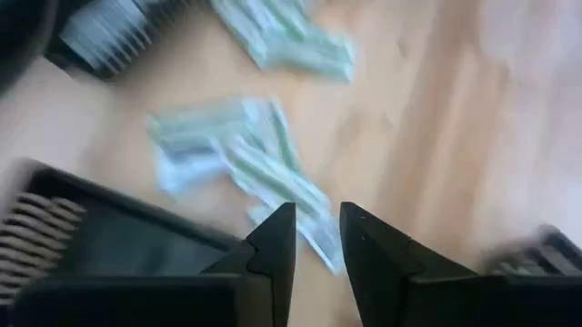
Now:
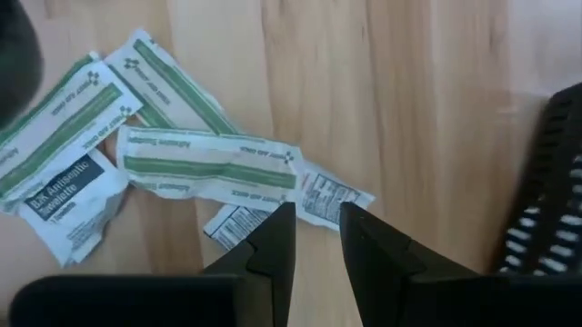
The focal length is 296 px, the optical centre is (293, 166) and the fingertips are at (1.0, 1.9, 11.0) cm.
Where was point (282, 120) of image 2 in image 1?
[326, 183]
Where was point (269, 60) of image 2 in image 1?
[334, 148]
